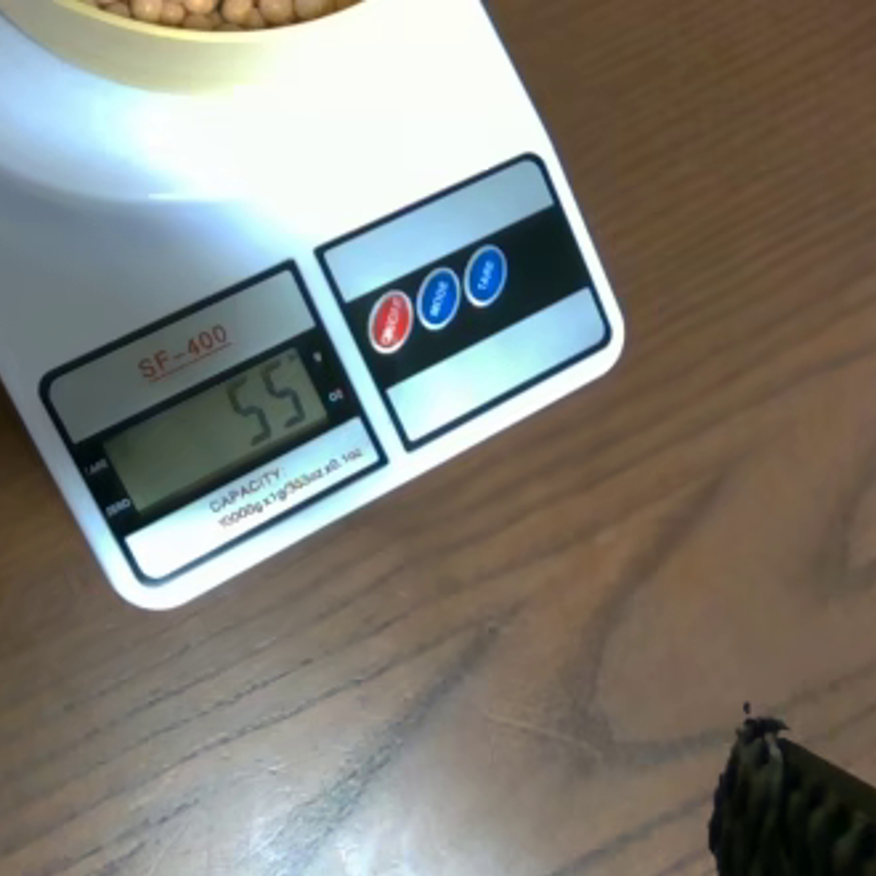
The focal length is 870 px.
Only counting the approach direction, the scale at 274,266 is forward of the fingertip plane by 13.8 cm.
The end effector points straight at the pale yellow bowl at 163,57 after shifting 2.9 cm left and 7.2 cm up.
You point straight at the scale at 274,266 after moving 1.2 cm left and 2.7 cm up.
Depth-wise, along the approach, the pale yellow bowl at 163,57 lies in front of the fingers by 10.0 cm.
